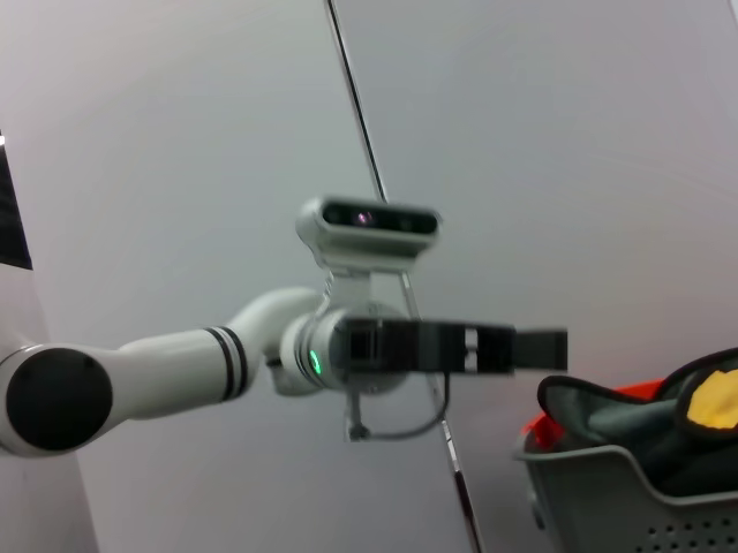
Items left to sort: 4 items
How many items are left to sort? There are 4 items left to sort.
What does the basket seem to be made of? Plastic
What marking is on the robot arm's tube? Dark bands around it
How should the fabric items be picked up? Pinch a raised fold of the cloth gently and lift it straight up.
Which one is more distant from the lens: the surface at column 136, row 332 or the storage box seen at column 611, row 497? the surface at column 136, row 332
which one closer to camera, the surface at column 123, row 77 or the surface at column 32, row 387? the surface at column 32, row 387
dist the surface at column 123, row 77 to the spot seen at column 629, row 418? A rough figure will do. around 61 cm
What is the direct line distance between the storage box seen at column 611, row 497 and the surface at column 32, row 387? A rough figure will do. around 35 cm
